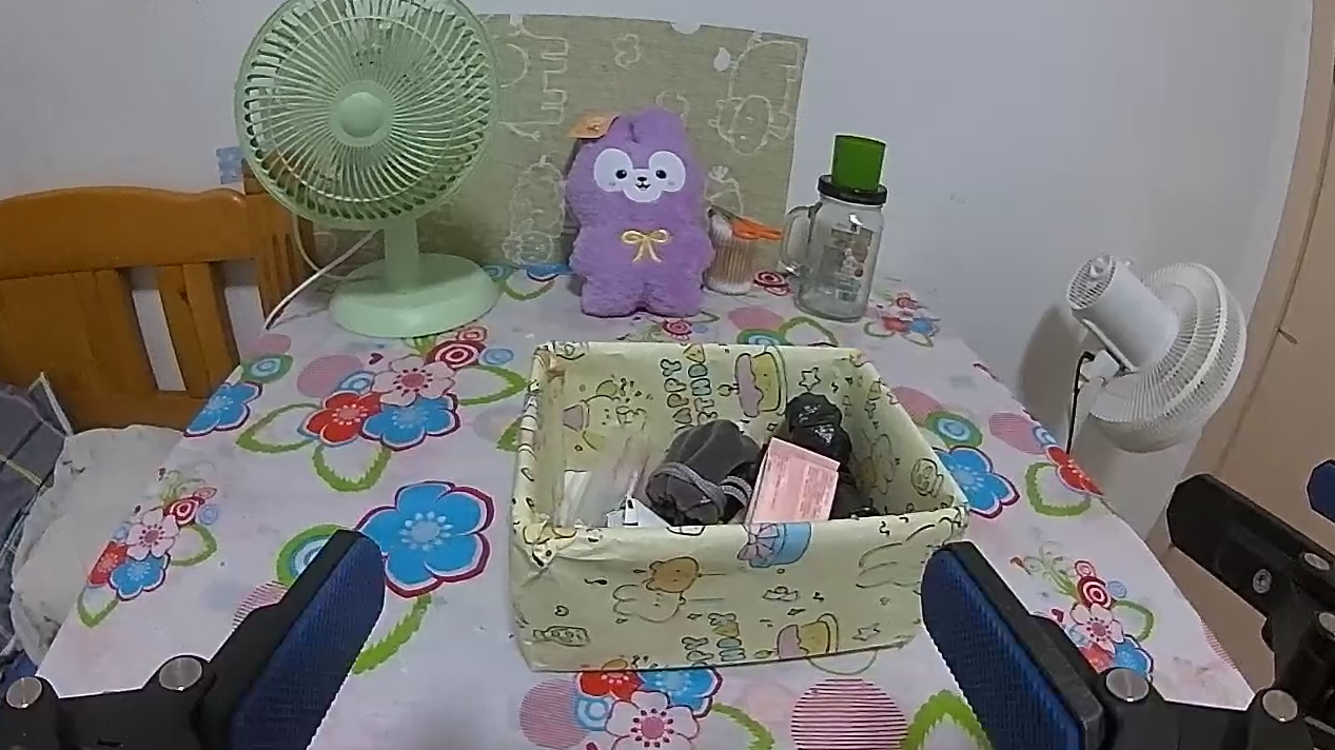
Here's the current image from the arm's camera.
Sweeping your eyes across the image from right to left, which do you reach first, the pink packet seen at (797, 486) or the green fan?
Options: the pink packet | the green fan
the pink packet
Should the photographer's focus distance for the purple plush toy be set nearer or farther compared with that for the pink packet seen at (797, 486)?
Options: farther | nearer
farther
In a y-up frame laid over the photo, is the y component of the offset vector from the pink packet seen at (797, 486) toward the green fan negative or positive?
Options: positive | negative
positive
If the green fan were exchanged with the green lid, would the green fan have to travel rightward in the camera's view?
Options: yes | no
yes
In the OpenGL convention, where the camera looks down the negative z axis, which object has a z value nearer to zero, the green fan or the pink packet seen at (797, 486)?
Options: the green fan | the pink packet
the pink packet
Shove the green lid away from the purple plush toy: does it go right or left in this picture?
Options: right | left
right
